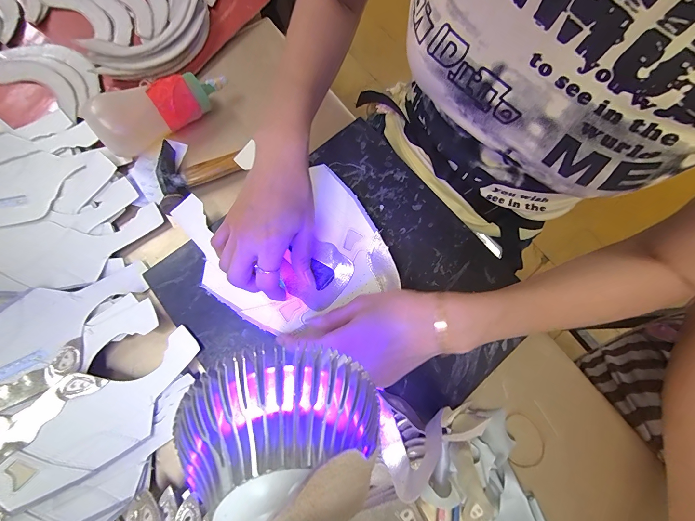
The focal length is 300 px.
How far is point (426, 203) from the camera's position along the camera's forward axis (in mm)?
344

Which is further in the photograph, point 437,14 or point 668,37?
point 437,14

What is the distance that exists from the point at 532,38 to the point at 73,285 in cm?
44.5

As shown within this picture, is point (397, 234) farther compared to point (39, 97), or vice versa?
point (39, 97)

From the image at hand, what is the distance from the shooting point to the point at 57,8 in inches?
16.63

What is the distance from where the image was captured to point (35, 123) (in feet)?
1.232

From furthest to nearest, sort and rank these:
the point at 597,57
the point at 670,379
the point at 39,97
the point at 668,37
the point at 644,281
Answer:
the point at 39,97
the point at 670,379
the point at 644,281
the point at 597,57
the point at 668,37

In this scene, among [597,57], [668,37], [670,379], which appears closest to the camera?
[668,37]

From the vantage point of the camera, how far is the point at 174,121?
14.23 inches

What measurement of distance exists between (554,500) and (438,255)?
257mm

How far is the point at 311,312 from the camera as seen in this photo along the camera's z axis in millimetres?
309

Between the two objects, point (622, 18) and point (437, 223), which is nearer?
point (622, 18)

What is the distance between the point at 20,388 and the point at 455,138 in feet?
1.587

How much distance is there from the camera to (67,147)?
1.214 feet

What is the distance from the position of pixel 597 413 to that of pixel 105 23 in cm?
77.0

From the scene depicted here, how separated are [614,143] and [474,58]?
10.1 centimetres

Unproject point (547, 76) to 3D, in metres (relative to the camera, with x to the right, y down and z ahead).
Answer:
(0.121, -0.111, 0.183)

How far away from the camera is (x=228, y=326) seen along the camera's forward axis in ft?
1.025

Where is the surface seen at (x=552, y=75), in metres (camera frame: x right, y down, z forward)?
(0.122, -0.110, 0.181)

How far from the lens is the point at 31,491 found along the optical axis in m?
0.253

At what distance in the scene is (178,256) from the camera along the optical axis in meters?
0.330

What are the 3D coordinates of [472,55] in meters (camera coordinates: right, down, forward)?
(0.084, -0.138, 0.205)

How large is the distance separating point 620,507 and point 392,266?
1.049 feet
